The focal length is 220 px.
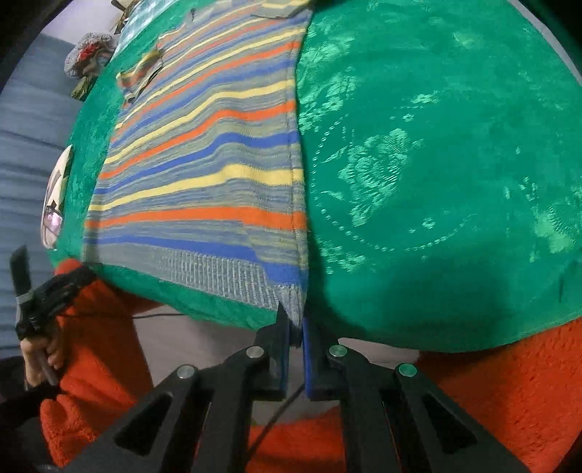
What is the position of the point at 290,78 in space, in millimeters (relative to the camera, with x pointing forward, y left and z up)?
(127, 3, 122)

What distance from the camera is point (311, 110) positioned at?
12.3 cm

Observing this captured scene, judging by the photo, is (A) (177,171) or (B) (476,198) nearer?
(B) (476,198)

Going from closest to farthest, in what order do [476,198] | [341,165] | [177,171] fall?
[476,198], [341,165], [177,171]

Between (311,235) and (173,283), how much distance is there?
11.4 centimetres

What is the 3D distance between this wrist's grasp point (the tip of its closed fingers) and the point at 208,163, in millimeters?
116

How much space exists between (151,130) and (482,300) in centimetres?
32.6

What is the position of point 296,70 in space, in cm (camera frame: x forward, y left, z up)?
(12.7, -0.2, 13.3)

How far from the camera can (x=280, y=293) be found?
11.3 centimetres

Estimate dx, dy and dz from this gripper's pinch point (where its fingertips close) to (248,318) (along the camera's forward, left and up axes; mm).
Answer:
(12, 31, -10)

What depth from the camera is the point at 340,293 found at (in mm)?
117

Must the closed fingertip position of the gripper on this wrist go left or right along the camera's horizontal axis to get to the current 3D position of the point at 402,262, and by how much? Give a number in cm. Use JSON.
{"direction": "right", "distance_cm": 5.3}

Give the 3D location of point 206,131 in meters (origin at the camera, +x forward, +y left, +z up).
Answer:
(0.150, 0.070, 0.093)

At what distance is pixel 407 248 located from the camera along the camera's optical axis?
0.101 m

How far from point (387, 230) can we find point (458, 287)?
0.050 m

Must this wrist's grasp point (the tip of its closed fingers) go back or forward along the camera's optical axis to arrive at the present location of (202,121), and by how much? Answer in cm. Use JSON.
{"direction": "forward", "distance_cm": 2.5}

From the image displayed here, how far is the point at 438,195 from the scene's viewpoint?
0.315 ft

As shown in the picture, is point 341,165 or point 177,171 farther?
point 177,171

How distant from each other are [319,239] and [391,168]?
5.7 centimetres

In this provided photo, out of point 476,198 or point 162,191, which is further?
point 162,191

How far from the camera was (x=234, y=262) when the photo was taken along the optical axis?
0.133m

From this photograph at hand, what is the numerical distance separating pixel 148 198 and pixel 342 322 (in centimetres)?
18.8

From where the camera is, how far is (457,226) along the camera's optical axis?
91 millimetres

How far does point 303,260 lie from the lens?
11.4 centimetres

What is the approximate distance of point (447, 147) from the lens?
9.4 cm

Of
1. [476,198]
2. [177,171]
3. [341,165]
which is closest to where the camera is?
[476,198]

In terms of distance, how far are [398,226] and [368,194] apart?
0.023m
